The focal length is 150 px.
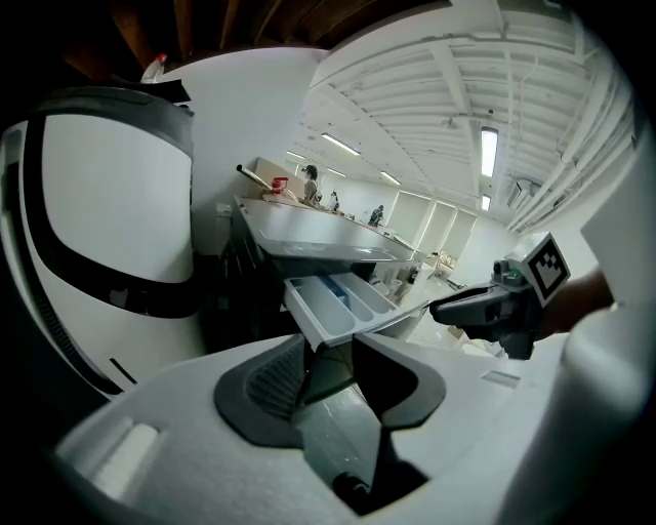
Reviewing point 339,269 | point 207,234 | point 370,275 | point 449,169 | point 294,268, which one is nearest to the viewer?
point 294,268

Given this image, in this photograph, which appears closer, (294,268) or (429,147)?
(294,268)

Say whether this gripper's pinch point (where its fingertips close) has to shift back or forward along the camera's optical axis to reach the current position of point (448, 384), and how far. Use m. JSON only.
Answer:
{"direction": "back", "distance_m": 0.067}

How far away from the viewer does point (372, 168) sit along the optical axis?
16.949ft

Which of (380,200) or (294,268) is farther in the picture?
(380,200)

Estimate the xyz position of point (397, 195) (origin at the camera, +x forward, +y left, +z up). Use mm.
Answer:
(5760, -2858, 2629)

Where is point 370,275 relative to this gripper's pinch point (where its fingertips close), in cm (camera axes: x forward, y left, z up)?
(19.5, -7.9, 2.1)

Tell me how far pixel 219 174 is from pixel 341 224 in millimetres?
1287

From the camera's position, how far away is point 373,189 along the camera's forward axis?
19.787ft

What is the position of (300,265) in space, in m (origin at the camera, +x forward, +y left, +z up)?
(0.207, 0.036, -0.008)

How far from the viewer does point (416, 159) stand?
10.518 feet

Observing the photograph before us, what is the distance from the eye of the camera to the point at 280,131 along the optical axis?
1.236 m

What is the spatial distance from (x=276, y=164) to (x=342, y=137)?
10.786 feet

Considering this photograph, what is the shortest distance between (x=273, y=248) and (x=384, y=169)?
6090mm

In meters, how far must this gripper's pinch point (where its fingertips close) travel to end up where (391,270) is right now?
0.282

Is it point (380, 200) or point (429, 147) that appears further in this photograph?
point (380, 200)

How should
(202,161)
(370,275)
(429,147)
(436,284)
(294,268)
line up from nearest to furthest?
1. (294,268)
2. (370,275)
3. (202,161)
4. (429,147)
5. (436,284)

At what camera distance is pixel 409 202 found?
18.898 feet

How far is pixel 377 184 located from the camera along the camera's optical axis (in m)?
5.924

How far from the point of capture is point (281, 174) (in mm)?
1407

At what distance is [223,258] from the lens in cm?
62.9

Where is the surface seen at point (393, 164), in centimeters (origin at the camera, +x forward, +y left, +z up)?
(417.6, -205.0, 296.5)

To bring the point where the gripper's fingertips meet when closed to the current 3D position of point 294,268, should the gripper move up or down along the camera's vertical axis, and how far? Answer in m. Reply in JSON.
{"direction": "up", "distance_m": 0.042}

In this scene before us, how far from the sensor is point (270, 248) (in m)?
0.196

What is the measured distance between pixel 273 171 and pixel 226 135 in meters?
0.543

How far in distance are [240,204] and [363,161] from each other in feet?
19.070

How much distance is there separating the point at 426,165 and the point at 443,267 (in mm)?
3617
